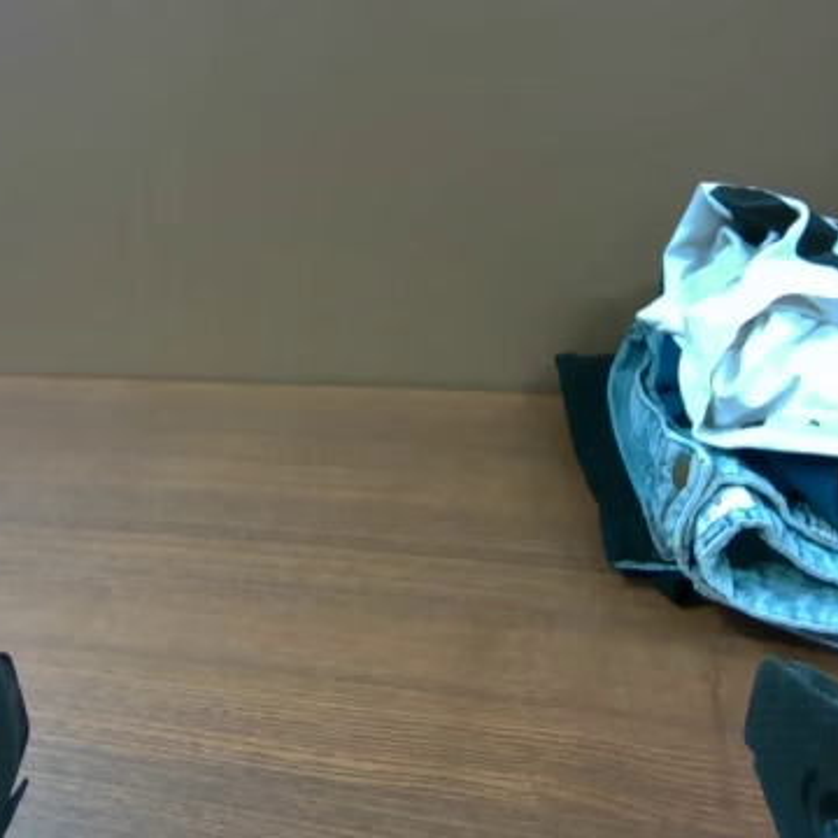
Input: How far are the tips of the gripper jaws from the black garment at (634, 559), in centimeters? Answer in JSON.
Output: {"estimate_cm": 32.8}
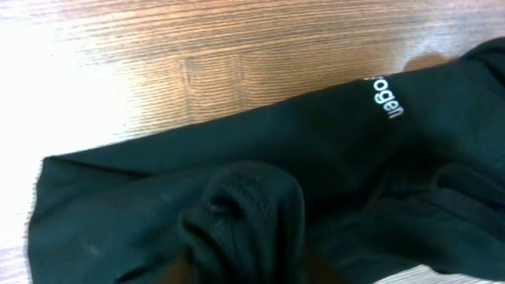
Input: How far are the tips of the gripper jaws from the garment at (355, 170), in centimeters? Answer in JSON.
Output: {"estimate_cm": 11.5}
